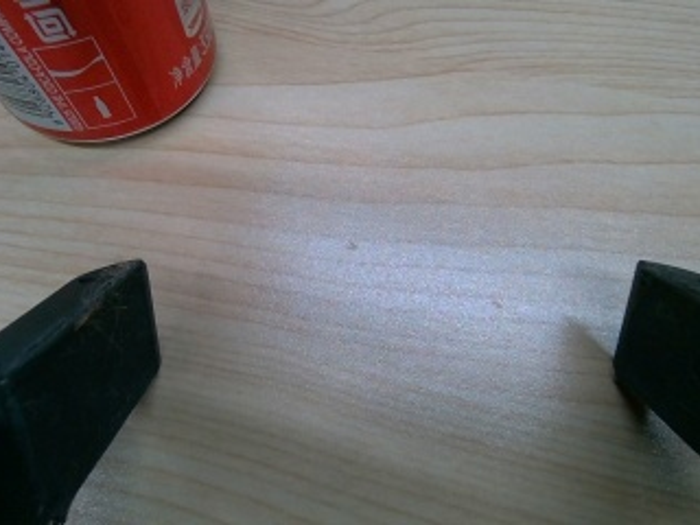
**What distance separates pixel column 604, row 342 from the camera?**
Roughly 99 mm from the viewpoint.

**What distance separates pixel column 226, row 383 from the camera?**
Roughly 94 mm from the viewpoint.

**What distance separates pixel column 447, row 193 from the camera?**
Roughly 114 mm from the viewpoint.

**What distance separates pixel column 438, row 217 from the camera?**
Roughly 111 mm from the viewpoint.

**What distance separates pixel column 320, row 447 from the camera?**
Roughly 90 mm from the viewpoint.

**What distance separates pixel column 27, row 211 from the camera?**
Roughly 110 mm from the viewpoint.

